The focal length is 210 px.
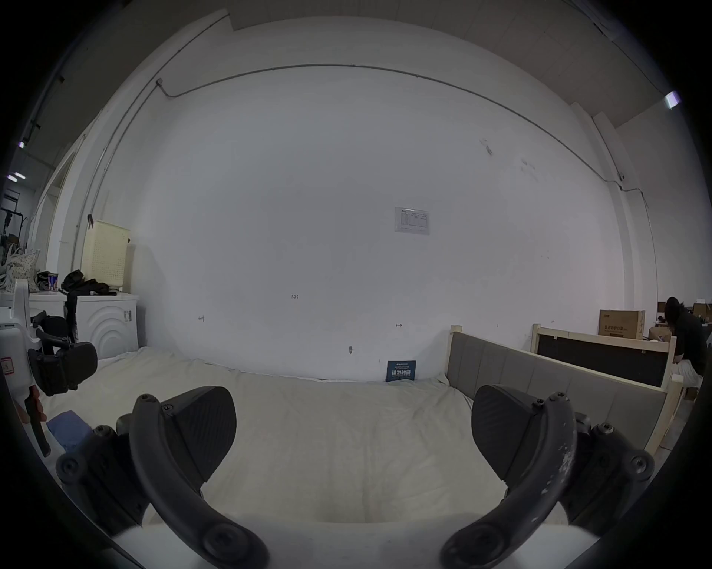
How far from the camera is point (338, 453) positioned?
494mm

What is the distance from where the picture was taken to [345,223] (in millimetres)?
1204

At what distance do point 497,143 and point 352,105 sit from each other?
52.09 inches

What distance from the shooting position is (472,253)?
1251mm

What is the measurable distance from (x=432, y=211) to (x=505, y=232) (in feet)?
2.05

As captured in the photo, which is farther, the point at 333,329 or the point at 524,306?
the point at 524,306

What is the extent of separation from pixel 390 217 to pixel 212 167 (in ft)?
4.44

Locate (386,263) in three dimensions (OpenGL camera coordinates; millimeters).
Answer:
(176, 123, -1208)

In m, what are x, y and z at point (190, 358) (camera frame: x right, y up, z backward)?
(-1.101, -0.483, -1.058)

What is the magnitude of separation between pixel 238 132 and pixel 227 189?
0.53m

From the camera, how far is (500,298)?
1250 millimetres

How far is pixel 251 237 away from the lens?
1162mm

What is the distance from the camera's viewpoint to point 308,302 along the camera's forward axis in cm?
116.5

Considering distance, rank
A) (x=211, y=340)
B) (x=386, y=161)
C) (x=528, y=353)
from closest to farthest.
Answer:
(x=528, y=353)
(x=211, y=340)
(x=386, y=161)

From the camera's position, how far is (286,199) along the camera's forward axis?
1.19m

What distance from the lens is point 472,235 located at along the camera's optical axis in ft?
4.13

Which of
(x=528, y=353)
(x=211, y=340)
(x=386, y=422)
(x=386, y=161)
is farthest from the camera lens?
(x=386, y=161)

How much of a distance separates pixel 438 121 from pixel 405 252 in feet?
4.00

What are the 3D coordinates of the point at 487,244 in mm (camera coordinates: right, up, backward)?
(914, 284, -1264)

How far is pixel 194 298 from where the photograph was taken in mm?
1113

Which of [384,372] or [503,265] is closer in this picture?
[384,372]

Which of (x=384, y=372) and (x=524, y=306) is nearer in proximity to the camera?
(x=384, y=372)

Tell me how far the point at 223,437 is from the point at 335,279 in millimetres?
1123
